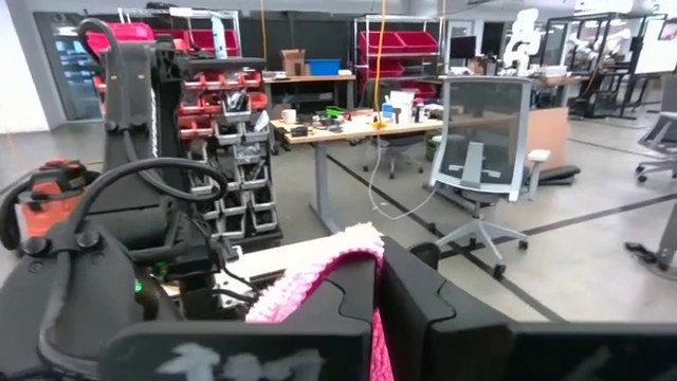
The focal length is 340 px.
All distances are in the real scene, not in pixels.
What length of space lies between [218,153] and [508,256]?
1922 mm

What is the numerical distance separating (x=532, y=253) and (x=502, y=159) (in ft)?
2.553

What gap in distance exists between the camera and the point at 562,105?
11.949ft

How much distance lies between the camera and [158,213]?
0.274 meters

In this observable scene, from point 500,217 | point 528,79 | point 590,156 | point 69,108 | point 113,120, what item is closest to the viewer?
point 113,120

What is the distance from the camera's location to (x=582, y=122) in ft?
18.397

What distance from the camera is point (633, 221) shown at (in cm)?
260.3

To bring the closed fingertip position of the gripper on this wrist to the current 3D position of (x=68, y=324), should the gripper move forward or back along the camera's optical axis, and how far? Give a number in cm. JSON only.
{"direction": "forward", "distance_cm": 6.2}

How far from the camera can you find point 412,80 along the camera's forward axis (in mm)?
4627

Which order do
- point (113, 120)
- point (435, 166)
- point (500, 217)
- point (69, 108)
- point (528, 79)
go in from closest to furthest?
1. point (113, 120)
2. point (528, 79)
3. point (435, 166)
4. point (500, 217)
5. point (69, 108)

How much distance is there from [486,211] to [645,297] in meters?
1.141

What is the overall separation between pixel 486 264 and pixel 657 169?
2.758 metres

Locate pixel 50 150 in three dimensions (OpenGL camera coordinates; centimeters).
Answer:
(-357.4, 51.9, -417.8)

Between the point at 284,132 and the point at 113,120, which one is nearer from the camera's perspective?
the point at 113,120

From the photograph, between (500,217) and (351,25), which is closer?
(500,217)

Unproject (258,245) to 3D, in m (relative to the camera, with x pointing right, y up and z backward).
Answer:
(-0.538, -0.343, -2.260)

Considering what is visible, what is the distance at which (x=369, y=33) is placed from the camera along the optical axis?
4478mm

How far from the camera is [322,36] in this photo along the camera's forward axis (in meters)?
4.441

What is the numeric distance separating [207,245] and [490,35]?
5899 mm

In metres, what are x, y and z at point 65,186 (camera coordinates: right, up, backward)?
(-1.735, 0.039, -2.137)

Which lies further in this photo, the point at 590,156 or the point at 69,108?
the point at 69,108

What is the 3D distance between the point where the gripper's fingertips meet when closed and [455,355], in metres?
0.060

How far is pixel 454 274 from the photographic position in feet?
6.629

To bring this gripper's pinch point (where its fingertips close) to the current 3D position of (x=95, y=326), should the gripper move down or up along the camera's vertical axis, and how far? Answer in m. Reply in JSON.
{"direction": "down", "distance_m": 0.051}

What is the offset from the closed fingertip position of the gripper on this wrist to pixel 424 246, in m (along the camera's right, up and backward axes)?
(0.154, -0.085, -0.557)

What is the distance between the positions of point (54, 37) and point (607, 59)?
7.812m

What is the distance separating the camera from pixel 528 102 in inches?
68.33
